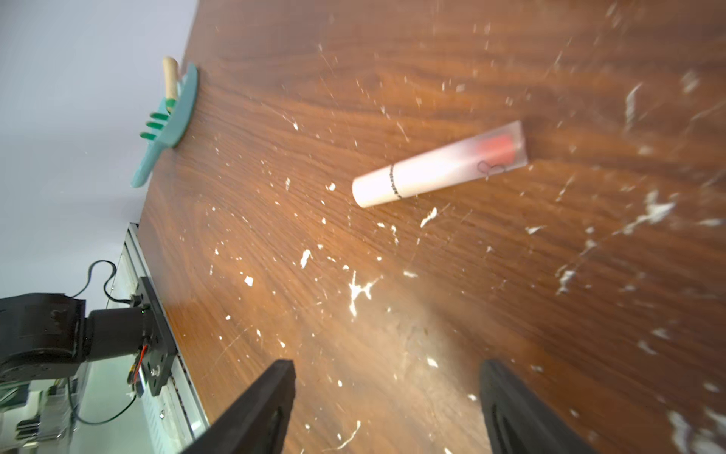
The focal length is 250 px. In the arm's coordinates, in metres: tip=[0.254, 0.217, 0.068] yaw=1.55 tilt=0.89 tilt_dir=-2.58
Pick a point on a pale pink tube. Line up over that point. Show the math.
Pale pink tube: pixel (436, 170)
Going straight down, the gripper lands at: (429, 348)
Gap right in the image ≈ 0.017 m
Gap up in the image ≈ 0.084 m
Image right, in the arm's axes = (cos(yaw), sin(yaw)) = (cos(1.55), sin(1.55)) = (0.021, 1.000)
Image up, in the arm's axes = (-sin(yaw), cos(yaw)) = (-1.000, 0.021)
Move = gap right · image right + gap up · image up = 0.017 · (0.021, 1.000) + 0.084 · (-1.000, 0.021) = (-0.084, 0.019) m
Goal = tip + move = (0.254, 0.217) + (-0.084, 0.019) = (0.170, 0.236) m
Length of the move = √((-0.084)² + 0.019²) = 0.086 m
Already lined up (within 0.02 m)? 0.086 ≥ 0.02, so no
